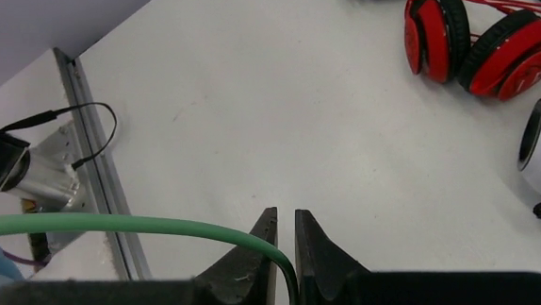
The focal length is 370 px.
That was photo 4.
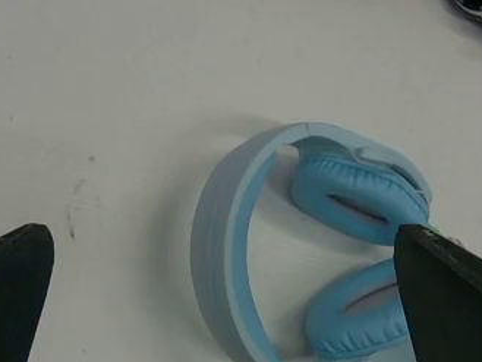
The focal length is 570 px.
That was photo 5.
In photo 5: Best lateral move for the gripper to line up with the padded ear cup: right.
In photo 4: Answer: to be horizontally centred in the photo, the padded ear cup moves left.
